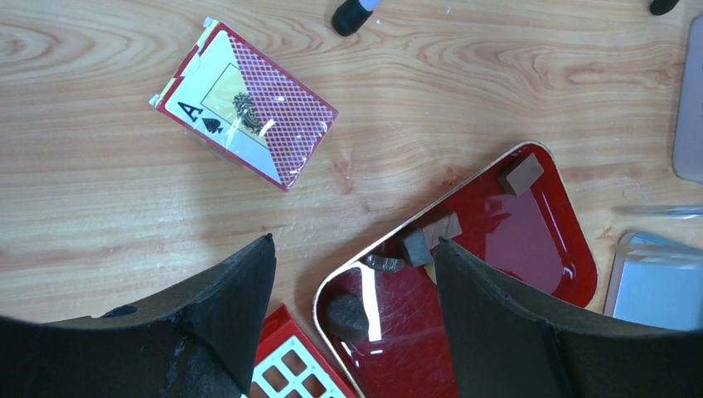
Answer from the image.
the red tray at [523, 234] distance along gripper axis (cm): 10
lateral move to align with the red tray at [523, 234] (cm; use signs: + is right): +15
